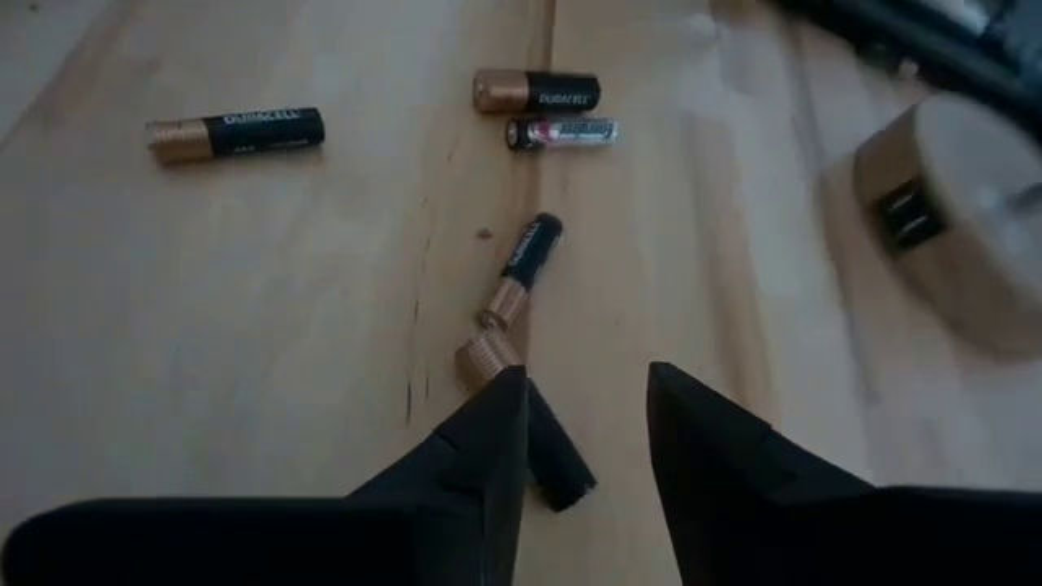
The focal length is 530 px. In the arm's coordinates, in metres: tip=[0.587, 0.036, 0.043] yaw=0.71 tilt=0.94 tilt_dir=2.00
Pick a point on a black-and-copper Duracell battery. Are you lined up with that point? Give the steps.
Black-and-copper Duracell battery: pixel (201, 139)
Where the gripper would land if lowered straight down: (515, 435)
Offset right in the image ~ -0.093 m
Offset up in the image ~ 0.067 m
Image right, in the arm's axes = (cos(yaw), sin(yaw)) = (cos(0.71), sin(0.71)) = (0.758, 0.652)
Image up, in the arm's axes = (-sin(yaw), cos(yaw)) = (-0.652, 0.758)
Move = offset right * image right + offset up * image up = -0.093 * (0.758, 0.652) + 0.067 * (-0.652, 0.758) = (-0.114, -0.010) m
New position = tip + move = (0.587, 0.036) + (-0.114, -0.010) = (0.473, 0.026) m
Distance to move = sqrt((-0.114)**2 + (-0.010)**2) = 0.114 m
Lined up (within 0.02 m)? 0.114 >= 0.02, so no
